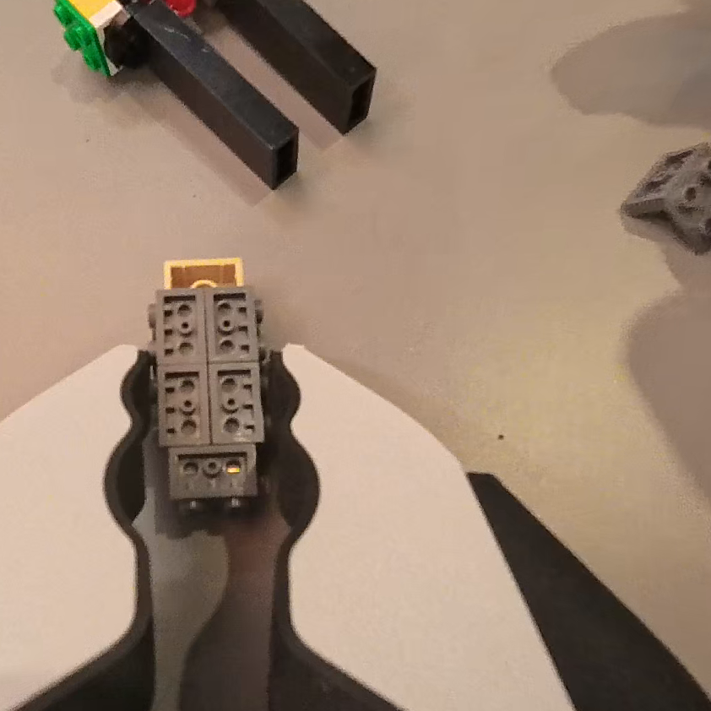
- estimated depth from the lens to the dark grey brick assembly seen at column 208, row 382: 13 cm
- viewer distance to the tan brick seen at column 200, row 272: 14 cm
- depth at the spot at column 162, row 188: 16 cm
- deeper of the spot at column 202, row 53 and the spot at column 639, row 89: the spot at column 639, row 89
